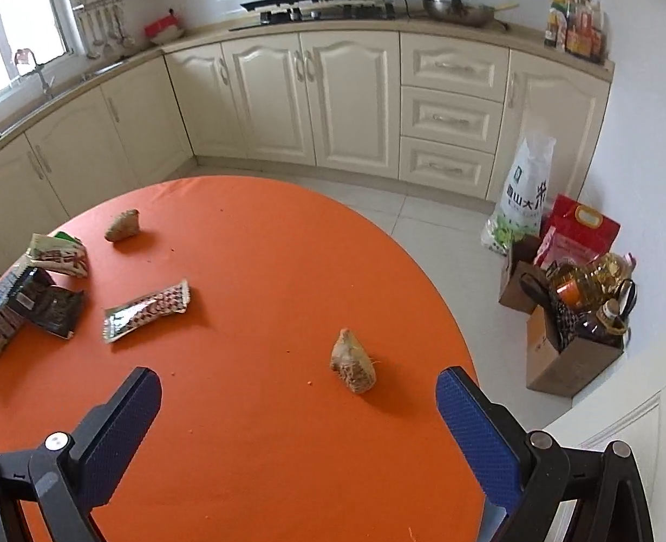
Along the camera's viewing axis, the surface at (236, 178) is 34.4cm out.
Comparing how far the surface at (75, 176) and the surface at (149, 130) are from the camera, the farther is the surface at (149, 130).
Of the surface at (230, 323) and the surface at (476, 258), the one in front from the camera's view is the surface at (230, 323).
From the lens, the surface at (301, 117) is about 130.7cm away.
Measured from the camera, the surface at (181, 180) is 35.5cm away.
